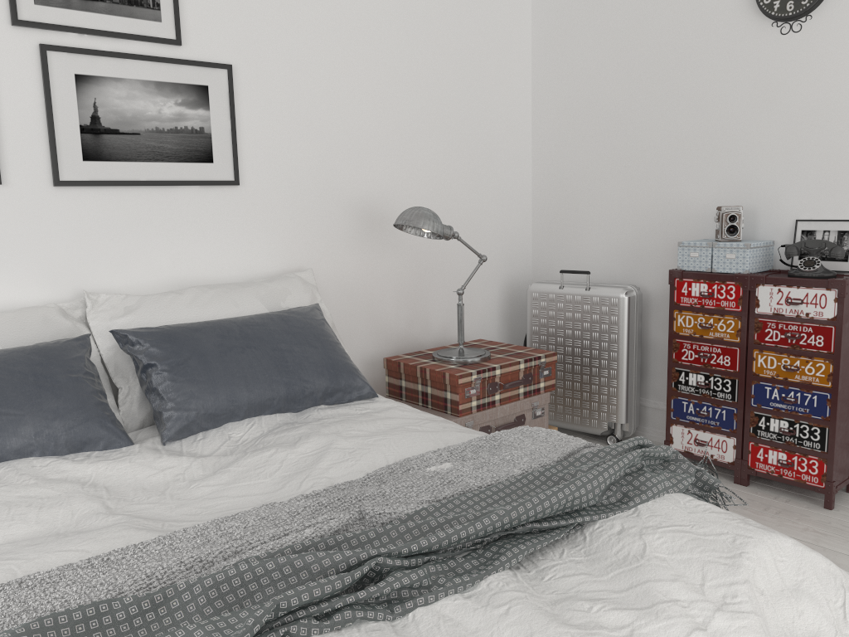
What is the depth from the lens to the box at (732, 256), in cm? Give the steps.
Edge pixels: (677, 256), (773, 256)
True size across the line of sight ≈ 43.3 cm
Apparent size = 773 - 677 = 96 px
Focal length ≈ 740 px
Distance = focal length × true size / apparent size = 740 × 43.3 / 96 = 333.8 cm
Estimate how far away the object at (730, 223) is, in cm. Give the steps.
Edge pixels: (729, 205), (729, 241)
True size across the line of sight ≈ 15.7 cm
Apparent size = 241 - 205 = 36 px
Distance = focal length × true size / apparent size = 740 × 15.7 / 36 = 322.7 cm
